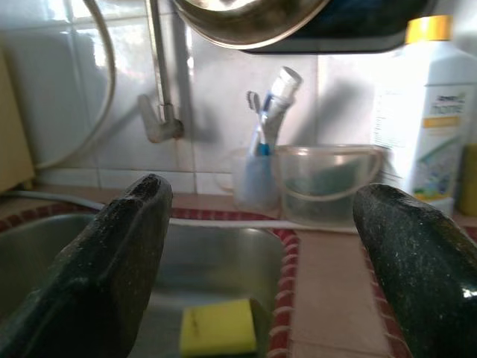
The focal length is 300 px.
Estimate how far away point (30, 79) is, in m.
0.52
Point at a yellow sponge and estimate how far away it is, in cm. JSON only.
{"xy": [219, 328], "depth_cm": 38.5}
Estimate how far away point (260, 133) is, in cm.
37.5
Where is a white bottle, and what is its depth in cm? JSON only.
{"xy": [425, 98], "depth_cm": 29.7}
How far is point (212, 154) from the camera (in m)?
0.48
